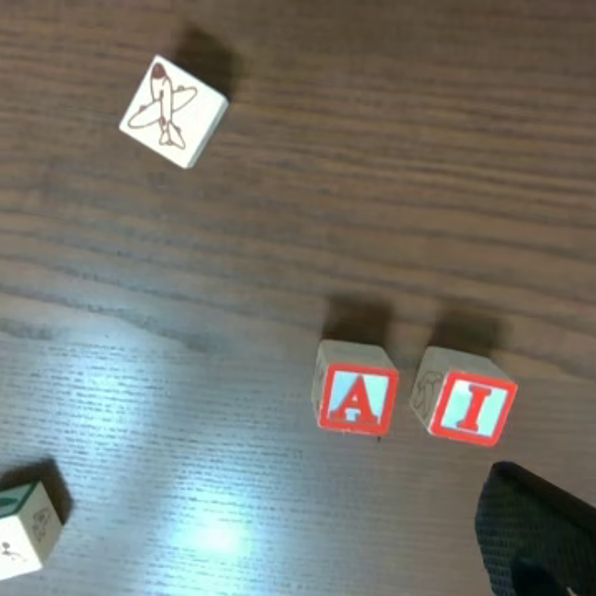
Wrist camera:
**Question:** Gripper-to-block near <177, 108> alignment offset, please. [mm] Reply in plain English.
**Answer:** Needs 18 millimetres to the left and 48 millimetres up to point at the block near <177, 108>.

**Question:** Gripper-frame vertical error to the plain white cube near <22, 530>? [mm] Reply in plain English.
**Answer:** You need 133 millimetres down.

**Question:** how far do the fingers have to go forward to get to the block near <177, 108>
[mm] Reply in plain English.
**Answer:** Estimated 138 millimetres.

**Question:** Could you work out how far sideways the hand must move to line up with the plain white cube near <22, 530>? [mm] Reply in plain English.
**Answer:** About 94 millimetres to the left.

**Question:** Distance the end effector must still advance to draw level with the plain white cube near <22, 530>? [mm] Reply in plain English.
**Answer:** Approx. 104 millimetres.

